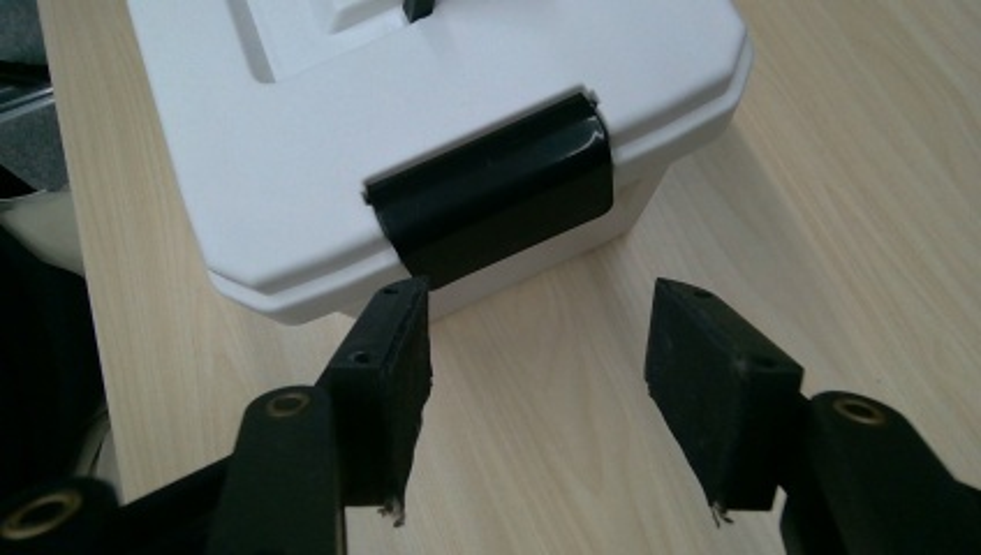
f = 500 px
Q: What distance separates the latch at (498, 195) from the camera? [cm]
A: 14.0 cm
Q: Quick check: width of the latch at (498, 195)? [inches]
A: 1.4 in
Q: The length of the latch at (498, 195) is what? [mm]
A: 68 mm
